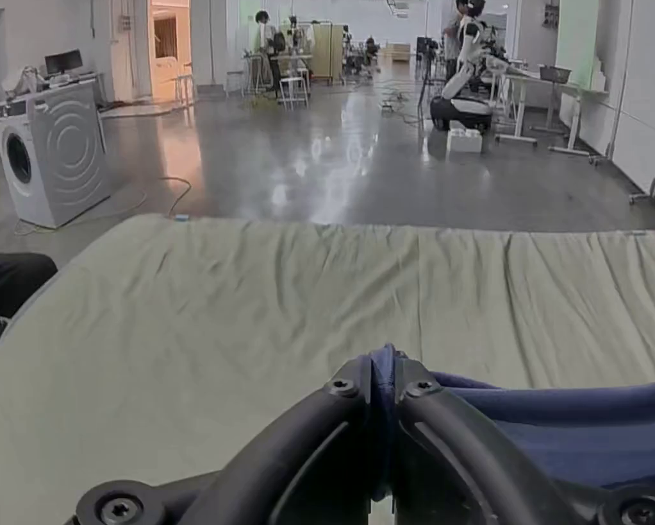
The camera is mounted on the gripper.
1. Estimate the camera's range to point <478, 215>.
208 cm
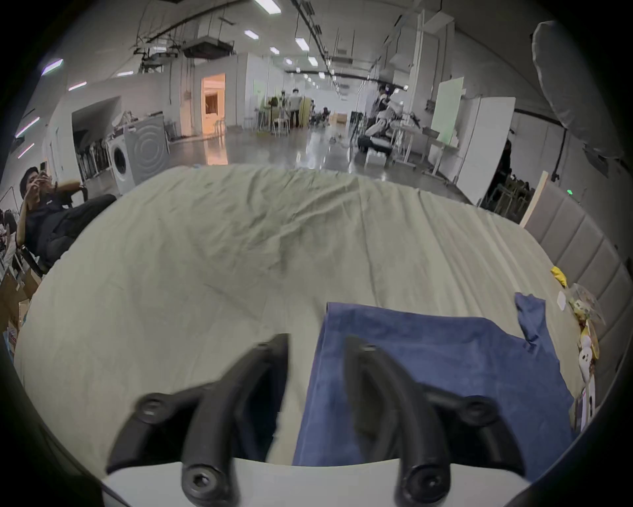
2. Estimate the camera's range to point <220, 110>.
465 cm
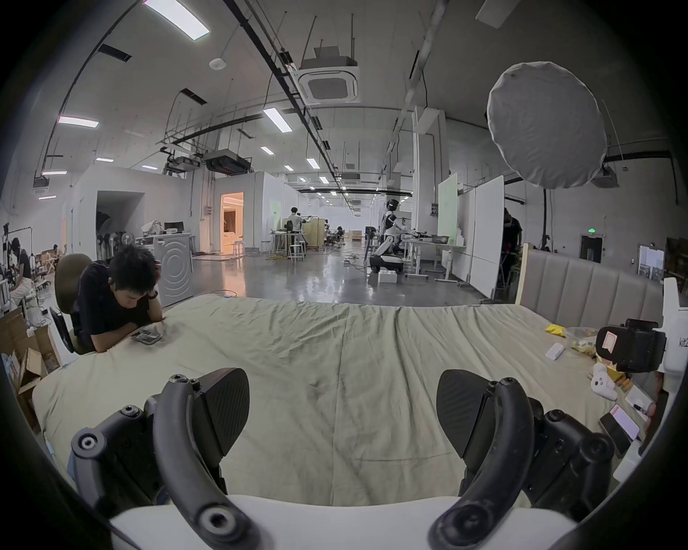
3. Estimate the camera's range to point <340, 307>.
96 cm
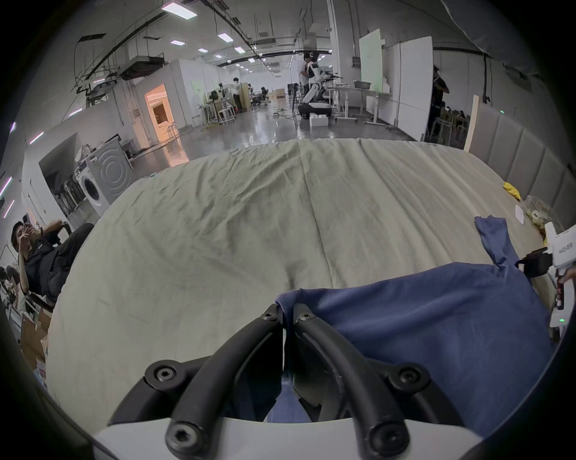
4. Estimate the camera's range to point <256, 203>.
34 cm
